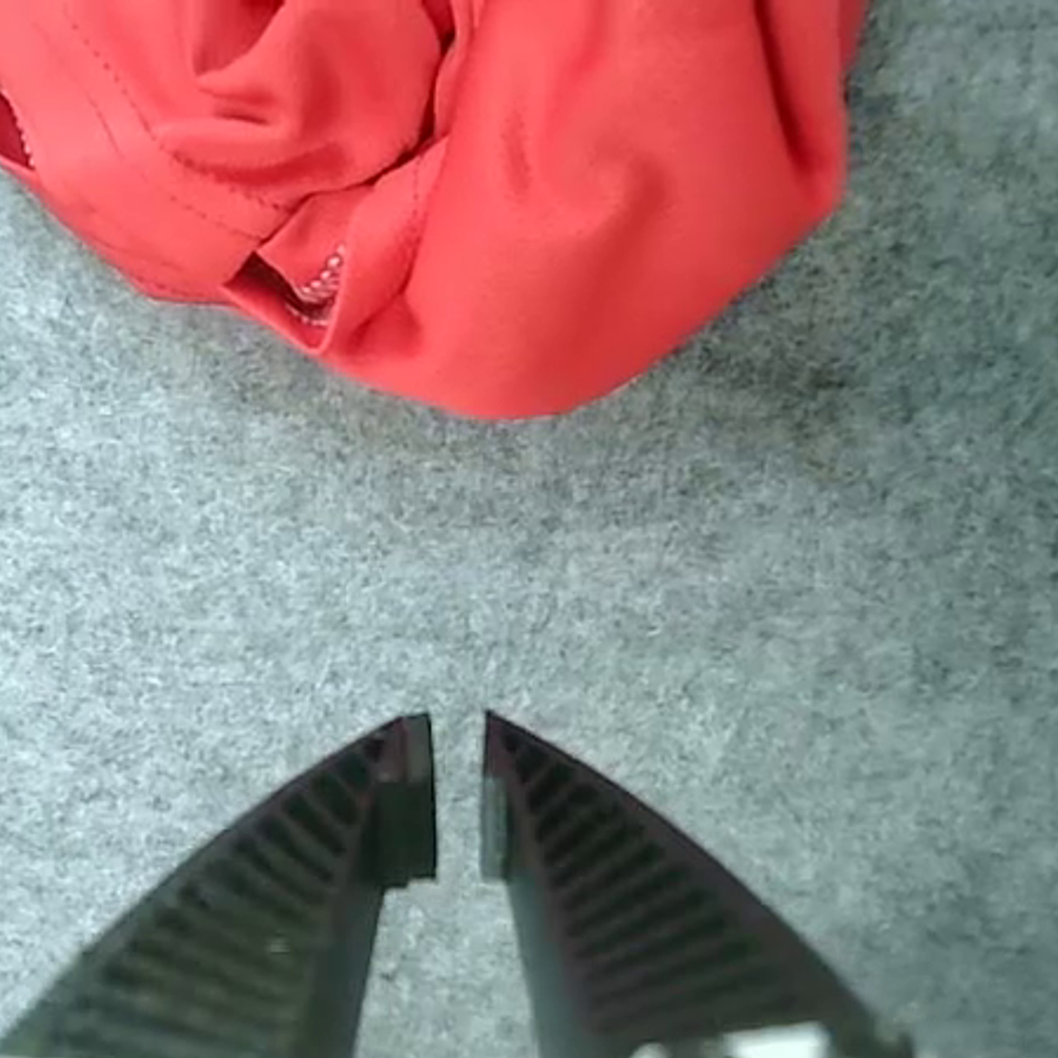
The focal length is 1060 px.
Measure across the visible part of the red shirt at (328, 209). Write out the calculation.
Real size ≈ 12.8 cm
Edges: (48, 209), (832, 209)
Size in the image = 832 − 48 = 784 px
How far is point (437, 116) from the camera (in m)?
0.167
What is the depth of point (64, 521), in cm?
21.8
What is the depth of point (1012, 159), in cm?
19.3
